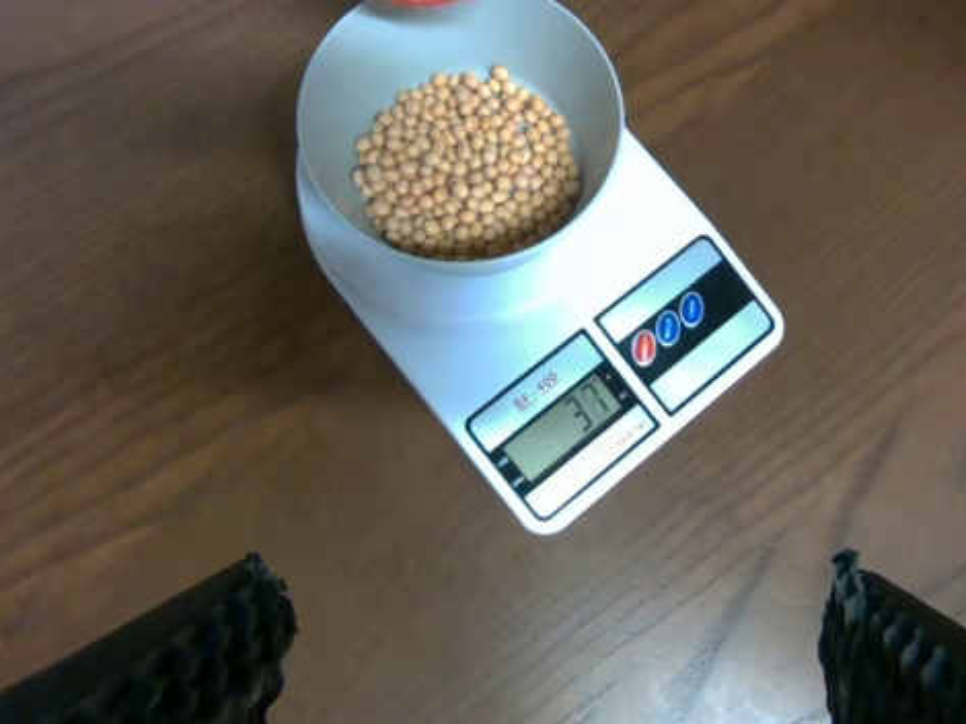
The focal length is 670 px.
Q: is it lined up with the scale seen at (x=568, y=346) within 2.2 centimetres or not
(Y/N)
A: N
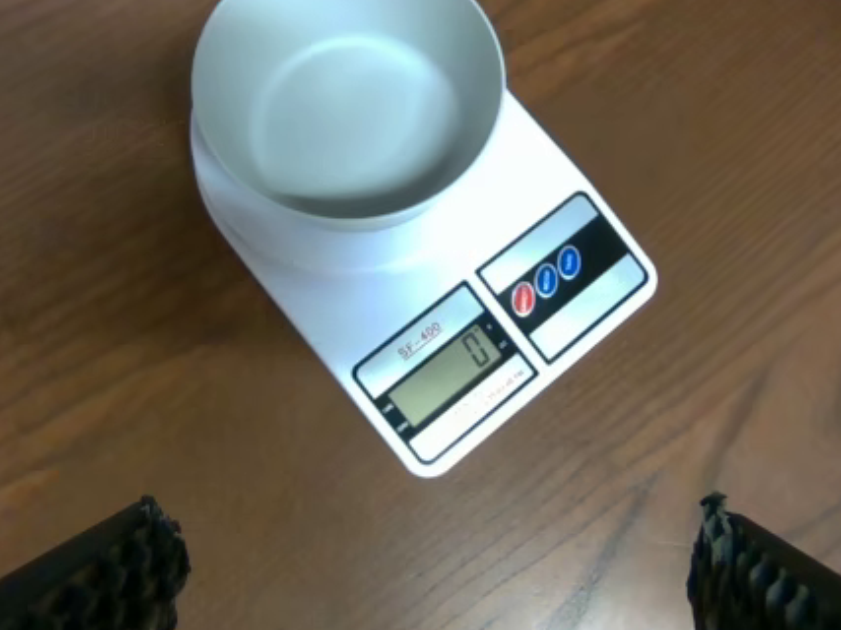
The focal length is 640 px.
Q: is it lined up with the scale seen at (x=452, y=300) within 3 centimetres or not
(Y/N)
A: N
